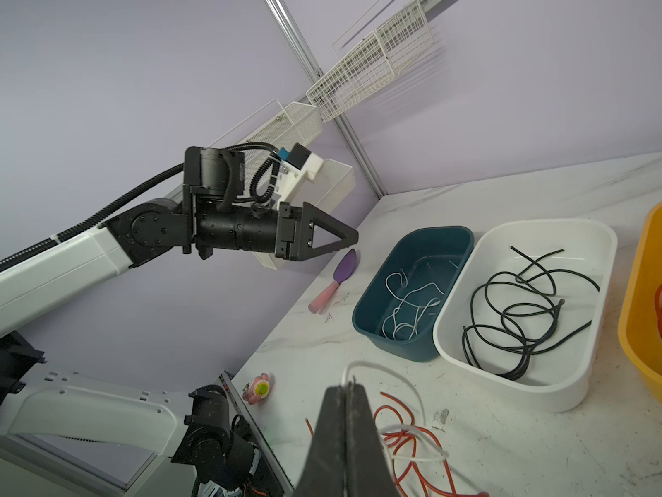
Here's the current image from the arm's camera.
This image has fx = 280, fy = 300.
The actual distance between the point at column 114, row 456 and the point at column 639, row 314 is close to 93.1 cm.
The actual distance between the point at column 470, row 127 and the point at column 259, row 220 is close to 56.5 cm.
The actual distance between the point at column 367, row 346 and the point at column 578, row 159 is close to 54.9 cm.
